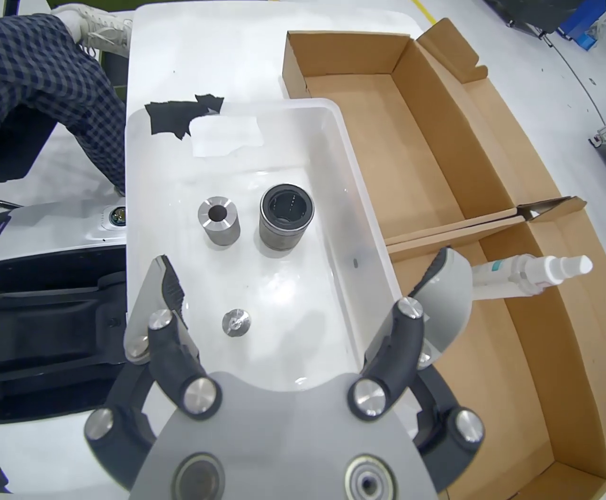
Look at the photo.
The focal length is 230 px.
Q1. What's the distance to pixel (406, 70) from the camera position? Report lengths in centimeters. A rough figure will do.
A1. The camera is separated from pixel (406, 70) by 36 centimeters.

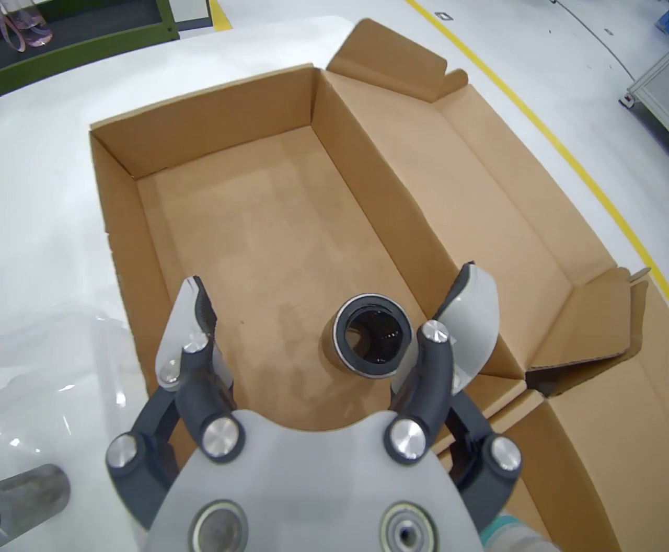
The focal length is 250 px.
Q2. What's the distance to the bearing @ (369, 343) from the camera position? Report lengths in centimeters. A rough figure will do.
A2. The camera is separated from the bearing @ (369, 343) by 20 centimeters.

